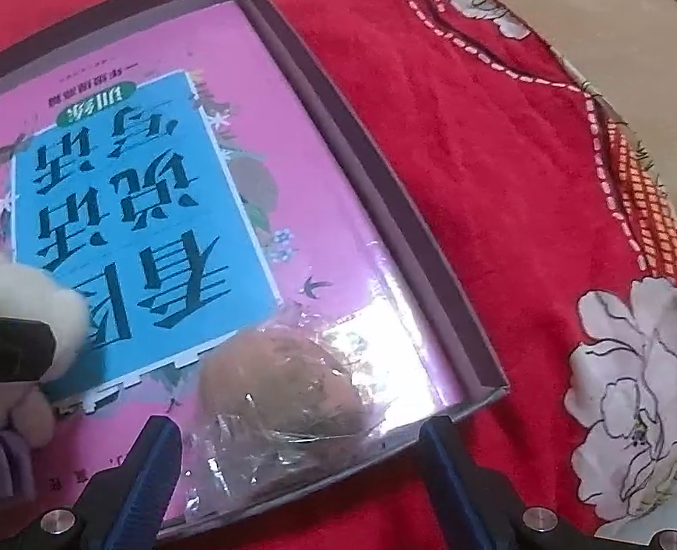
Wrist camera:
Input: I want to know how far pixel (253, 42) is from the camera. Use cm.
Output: 25.8
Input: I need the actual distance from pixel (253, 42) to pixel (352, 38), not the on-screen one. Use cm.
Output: 5.9
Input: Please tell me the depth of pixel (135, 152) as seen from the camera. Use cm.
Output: 22.1
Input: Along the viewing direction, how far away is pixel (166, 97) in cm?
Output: 23.9
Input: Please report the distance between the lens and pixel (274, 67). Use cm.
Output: 24.7
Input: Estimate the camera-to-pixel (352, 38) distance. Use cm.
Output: 24.9
